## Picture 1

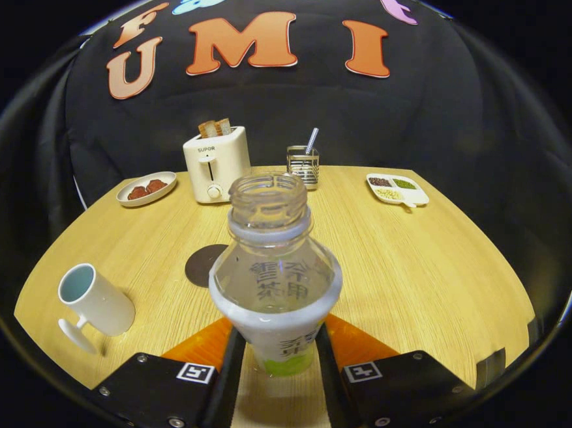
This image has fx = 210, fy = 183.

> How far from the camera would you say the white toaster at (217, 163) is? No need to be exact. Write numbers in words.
Four hundred ten millimetres.
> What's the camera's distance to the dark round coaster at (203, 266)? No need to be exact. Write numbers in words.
Two hundred seventy-five millimetres.
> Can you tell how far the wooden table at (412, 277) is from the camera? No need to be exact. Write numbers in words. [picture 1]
Two hundred fifty-three millimetres.
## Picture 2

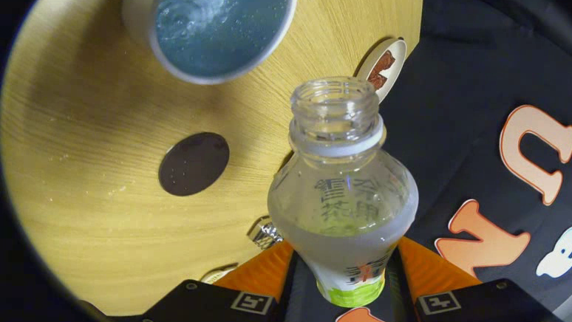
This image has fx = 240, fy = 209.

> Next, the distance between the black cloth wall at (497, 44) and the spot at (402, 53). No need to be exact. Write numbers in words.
Five hundred nineteen millimetres.
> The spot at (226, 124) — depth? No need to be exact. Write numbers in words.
Two hundred fifty-nine millimetres.
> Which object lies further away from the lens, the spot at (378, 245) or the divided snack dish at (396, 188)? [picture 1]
The divided snack dish at (396, 188).
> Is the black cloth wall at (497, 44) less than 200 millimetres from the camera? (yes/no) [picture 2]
No.
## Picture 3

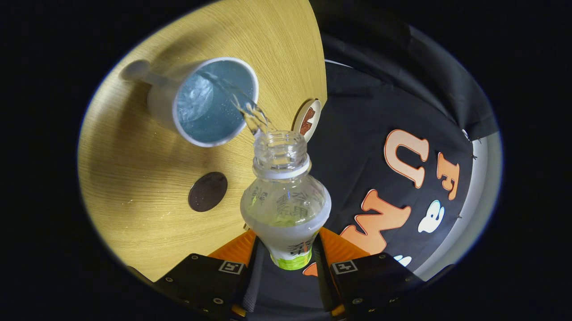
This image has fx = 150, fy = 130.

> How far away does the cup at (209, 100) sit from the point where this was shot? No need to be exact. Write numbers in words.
One hundred twenty-one millimetres.
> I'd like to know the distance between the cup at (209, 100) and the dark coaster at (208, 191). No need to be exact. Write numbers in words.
One hundred eighty-four millimetres.
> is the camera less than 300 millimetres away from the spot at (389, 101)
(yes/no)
No.
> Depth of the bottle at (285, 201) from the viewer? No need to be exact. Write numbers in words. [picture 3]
Eighty-five millimetres.
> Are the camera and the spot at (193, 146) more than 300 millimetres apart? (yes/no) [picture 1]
Yes.
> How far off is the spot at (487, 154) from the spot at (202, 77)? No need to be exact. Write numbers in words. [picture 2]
Seven hundred forty-four millimetres.
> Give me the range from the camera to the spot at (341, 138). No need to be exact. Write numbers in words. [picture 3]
Seven hundred six millimetres.
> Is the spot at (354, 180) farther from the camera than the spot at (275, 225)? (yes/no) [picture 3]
Yes.
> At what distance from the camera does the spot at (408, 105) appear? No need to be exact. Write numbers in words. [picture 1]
Five hundred twenty-three millimetres.
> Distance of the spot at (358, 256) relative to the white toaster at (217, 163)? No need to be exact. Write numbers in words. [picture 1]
Three hundred thirty-two millimetres.
